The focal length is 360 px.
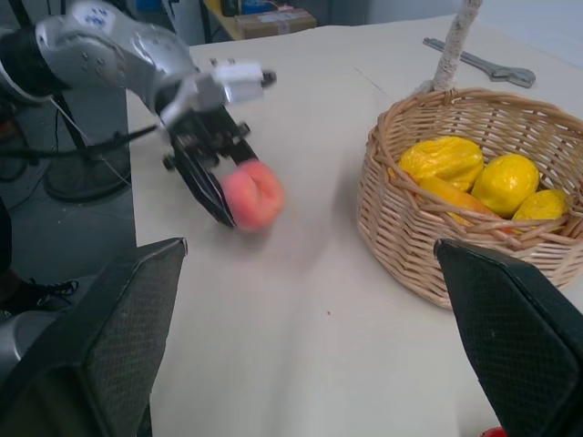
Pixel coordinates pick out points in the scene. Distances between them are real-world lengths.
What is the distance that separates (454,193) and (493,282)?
262mm

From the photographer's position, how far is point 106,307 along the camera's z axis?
61 millimetres

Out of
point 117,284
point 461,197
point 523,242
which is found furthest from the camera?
point 461,197

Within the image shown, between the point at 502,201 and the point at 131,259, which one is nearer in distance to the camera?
the point at 131,259

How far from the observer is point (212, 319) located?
0.918ft

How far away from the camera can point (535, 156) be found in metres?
0.35

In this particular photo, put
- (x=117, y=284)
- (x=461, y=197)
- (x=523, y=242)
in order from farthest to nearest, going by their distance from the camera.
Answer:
(x=461, y=197), (x=523, y=242), (x=117, y=284)

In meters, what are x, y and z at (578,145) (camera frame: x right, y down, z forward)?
(0.268, -0.067, 0.325)

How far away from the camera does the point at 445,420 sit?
0.755 feet

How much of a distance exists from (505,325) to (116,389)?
73mm

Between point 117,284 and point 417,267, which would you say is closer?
point 117,284

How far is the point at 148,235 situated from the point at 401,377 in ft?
0.81

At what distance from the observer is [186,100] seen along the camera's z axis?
0.860 feet

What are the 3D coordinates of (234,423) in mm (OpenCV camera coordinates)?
(-33, 132, 227)

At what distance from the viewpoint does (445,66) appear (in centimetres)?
32.1

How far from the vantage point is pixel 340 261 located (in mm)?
319

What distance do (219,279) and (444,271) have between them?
23.2cm

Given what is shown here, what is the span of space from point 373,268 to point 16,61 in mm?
354

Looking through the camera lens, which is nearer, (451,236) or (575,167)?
(451,236)

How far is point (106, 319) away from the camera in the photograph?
0.193 ft

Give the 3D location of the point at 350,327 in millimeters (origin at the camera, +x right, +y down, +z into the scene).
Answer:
(50, 85, 278)

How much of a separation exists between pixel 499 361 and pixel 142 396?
0.237 ft

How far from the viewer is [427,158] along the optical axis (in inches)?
13.05
